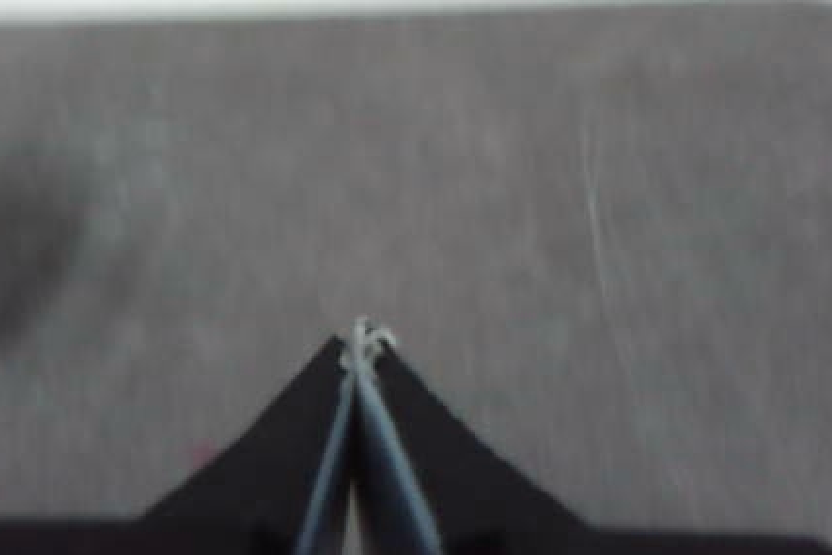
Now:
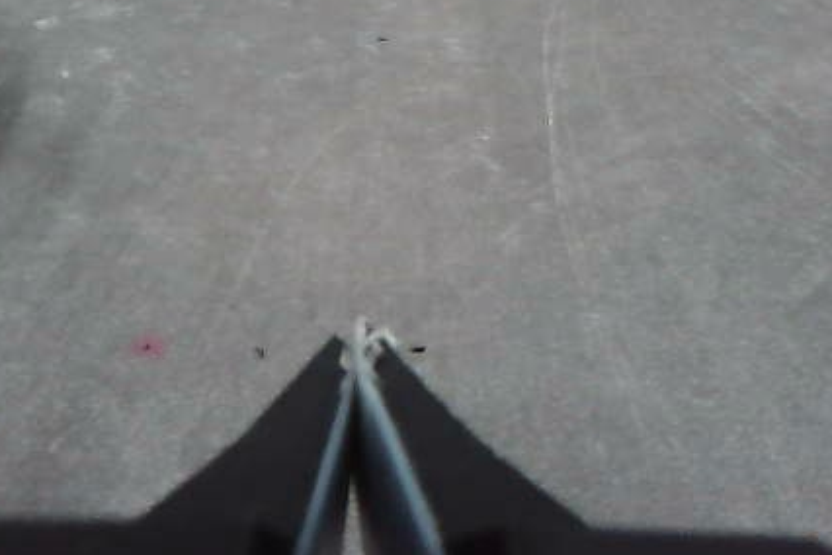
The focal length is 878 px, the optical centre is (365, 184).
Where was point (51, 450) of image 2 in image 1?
out of view
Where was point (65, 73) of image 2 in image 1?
[124, 196]
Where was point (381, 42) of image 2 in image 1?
[423, 148]
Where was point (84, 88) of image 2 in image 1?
[142, 209]
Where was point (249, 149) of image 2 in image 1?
[297, 258]
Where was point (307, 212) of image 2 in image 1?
[355, 316]
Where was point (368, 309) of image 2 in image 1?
hidden
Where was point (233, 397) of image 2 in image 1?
hidden
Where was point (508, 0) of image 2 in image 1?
[544, 101]
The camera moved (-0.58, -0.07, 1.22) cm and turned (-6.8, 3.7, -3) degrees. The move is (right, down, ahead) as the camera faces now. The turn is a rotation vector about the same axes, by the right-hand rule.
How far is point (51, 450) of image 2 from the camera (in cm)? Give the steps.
In image 1: out of view, so can't triangulate
Estimated depth ≈ 25.3 cm
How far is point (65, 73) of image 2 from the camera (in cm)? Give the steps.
In image 1: (124, 196)
Lens distortion: small
With the camera's turn undone = (124, 196) rotated by (6.8, -3.7, 3) degrees = (63, 76)
Parallax in y = 76 − 73 = 3 px, too small to triangulate
Estimated depth ≈ 44.2 cm
